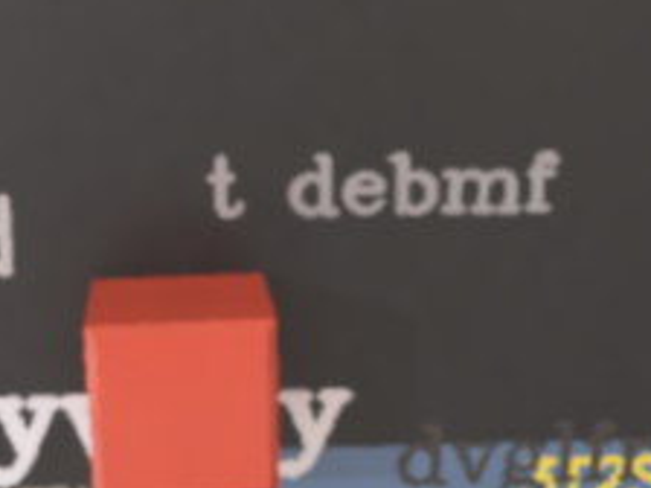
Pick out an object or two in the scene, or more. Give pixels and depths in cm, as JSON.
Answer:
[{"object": "block", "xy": [181, 387], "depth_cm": 18.3}]

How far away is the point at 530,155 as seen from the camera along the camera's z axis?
0.693 ft

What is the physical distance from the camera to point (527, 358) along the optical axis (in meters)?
0.220

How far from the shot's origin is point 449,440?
0.222 m

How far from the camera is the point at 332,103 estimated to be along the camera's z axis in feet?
0.671
